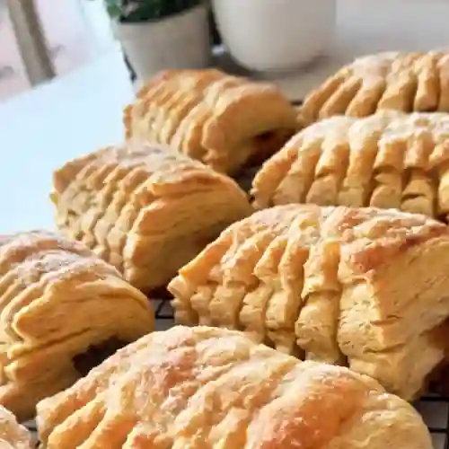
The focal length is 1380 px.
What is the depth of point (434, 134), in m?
0.716
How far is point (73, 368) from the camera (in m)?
0.692
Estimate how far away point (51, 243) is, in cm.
72.6
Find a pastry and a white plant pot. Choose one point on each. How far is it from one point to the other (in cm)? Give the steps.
Pastry: pixel (145, 207), depth ≈ 74.6 cm
White plant pot: pixel (166, 42), depth ≈ 96.1 cm
Gap across the image ≈ 11.7 cm
Depth gap = 96.1 - 74.6 = 21.5 cm
Total distance = √(gap across the image² + depth gap²) = √(11.7² + 21.5²) = 24.5 cm
